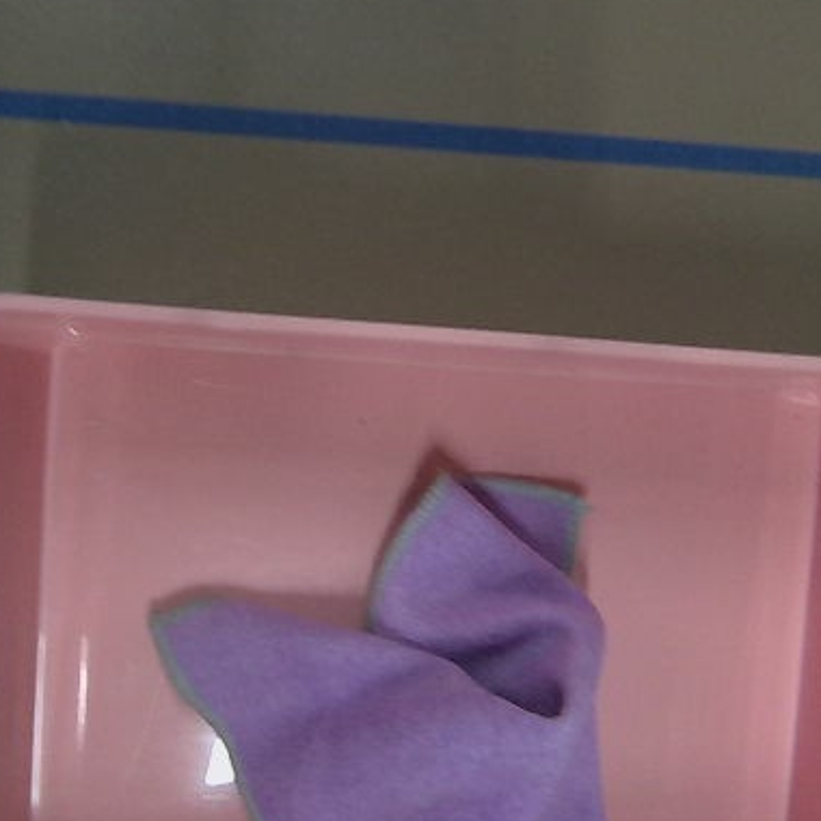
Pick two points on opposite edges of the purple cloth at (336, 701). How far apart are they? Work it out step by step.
True size ≈ 14.3 cm
Edges: (194, 704), (592, 696)
Size in the image = √((592 − 194)² + (704 − 696)²) = 398 px
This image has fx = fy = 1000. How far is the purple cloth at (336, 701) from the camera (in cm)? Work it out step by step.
Depth = focal length × true size ÷ size in the image = 1000 × 14.3 ÷ 398 = 35.9 cm
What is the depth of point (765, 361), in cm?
29.1
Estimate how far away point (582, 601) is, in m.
0.36
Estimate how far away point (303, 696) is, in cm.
36.6
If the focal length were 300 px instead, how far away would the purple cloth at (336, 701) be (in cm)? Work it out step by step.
Depth = focal length × true size ÷ size in the image = 300 × 14.3 ÷ 398 = 10.8 cm
